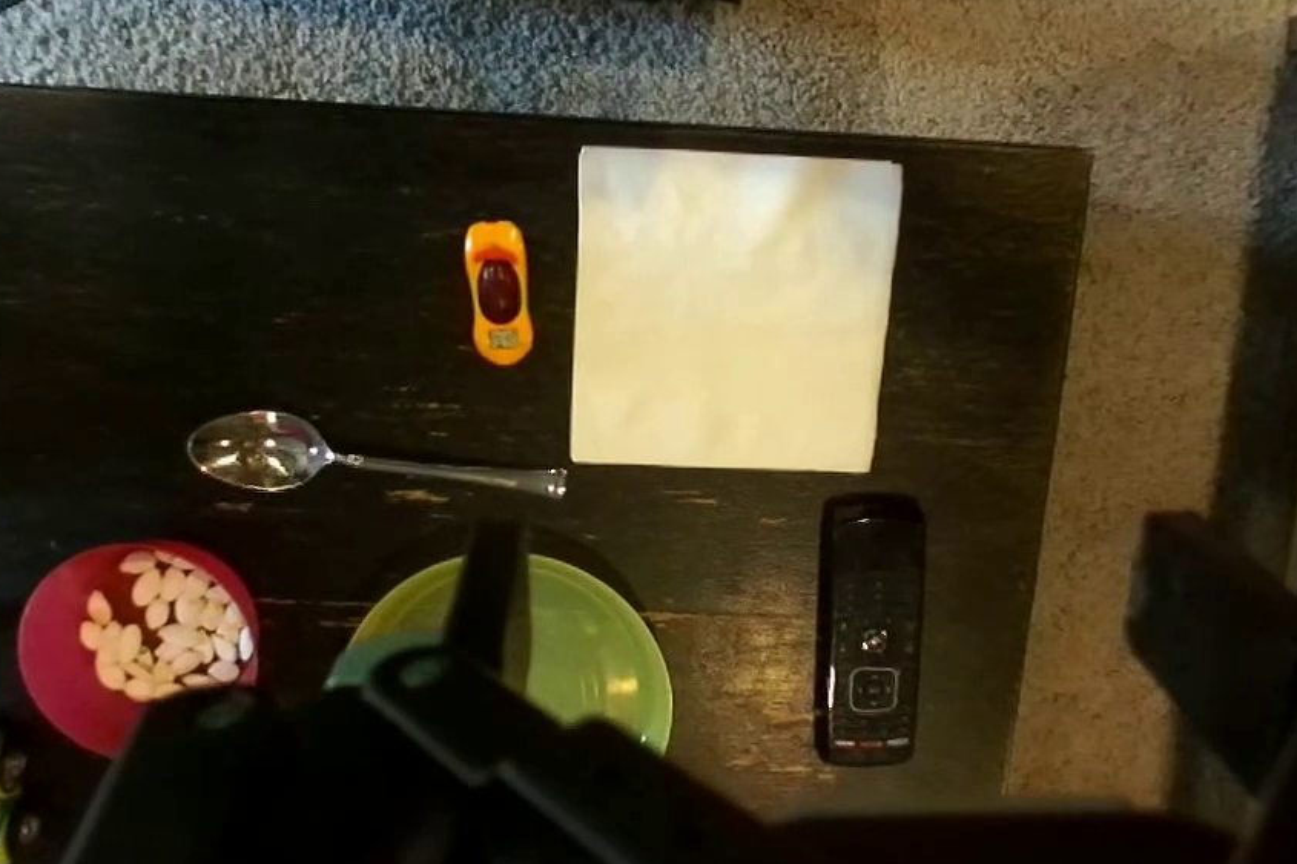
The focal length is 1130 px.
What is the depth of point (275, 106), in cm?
56.2
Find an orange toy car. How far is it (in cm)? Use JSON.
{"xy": [499, 293], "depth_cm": 58.3}
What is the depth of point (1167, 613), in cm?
15.0
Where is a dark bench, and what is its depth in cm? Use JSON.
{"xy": [246, 264], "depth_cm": 58.0}
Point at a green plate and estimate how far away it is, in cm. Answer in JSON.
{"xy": [603, 648], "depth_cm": 63.0}
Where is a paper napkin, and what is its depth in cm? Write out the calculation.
Position in the image: (737, 309)
Opposite edges: (729, 469), (740, 153)
Apparent size = √((740 − 729)² + (469 − 153)²) = 316 px
True size ≈ 16.8 cm
Distance from the camera = focal length × true size ÷ apparent size = 1130 × 16.8 ÷ 316 = 60.1 cm
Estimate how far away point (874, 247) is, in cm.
59.1
